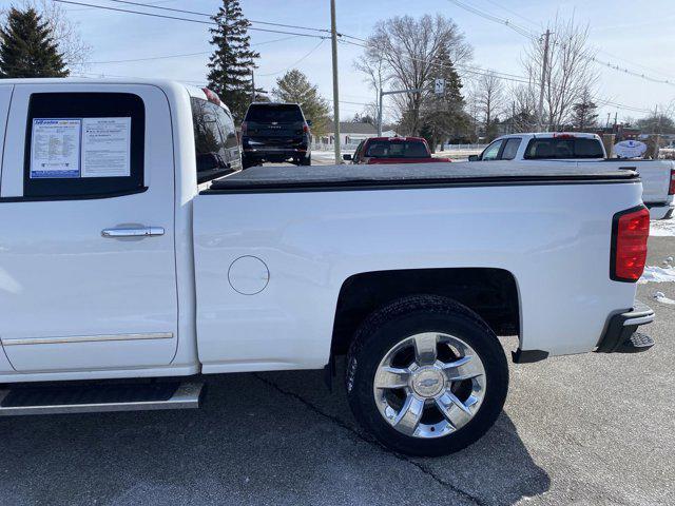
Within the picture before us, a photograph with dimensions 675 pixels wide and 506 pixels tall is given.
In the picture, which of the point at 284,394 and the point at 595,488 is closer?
the point at 595,488

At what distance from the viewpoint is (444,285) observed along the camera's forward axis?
10.3ft

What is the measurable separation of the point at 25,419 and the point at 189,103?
2.34m

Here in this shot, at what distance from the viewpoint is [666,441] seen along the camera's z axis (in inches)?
120

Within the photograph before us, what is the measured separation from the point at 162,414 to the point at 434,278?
6.67 ft

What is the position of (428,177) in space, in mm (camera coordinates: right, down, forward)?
(490, -405, 2734)

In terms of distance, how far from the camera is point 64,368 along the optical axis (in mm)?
2719

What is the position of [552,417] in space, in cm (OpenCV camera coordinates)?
(141, 108, 334)

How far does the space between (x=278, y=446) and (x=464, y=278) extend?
1.50 meters

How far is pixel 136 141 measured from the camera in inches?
106

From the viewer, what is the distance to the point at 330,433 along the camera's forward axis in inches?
126

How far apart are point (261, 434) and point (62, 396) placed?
1.15m

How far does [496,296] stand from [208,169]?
80.2 inches

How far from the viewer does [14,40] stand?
3148 centimetres

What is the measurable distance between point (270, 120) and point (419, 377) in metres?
12.6

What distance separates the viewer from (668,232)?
32.3 ft

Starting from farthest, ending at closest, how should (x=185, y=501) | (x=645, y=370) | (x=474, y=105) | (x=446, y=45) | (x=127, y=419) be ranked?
1. (x=474, y=105)
2. (x=446, y=45)
3. (x=645, y=370)
4. (x=127, y=419)
5. (x=185, y=501)

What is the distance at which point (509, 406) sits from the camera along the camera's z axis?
11.5 feet

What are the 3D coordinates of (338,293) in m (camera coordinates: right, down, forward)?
(0.00, 0.21, 2.66)

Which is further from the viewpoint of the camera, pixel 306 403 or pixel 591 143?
pixel 591 143

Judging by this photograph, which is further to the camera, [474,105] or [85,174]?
[474,105]

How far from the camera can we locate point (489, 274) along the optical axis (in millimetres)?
2959

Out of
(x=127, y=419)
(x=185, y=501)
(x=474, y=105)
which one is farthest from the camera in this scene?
(x=474, y=105)
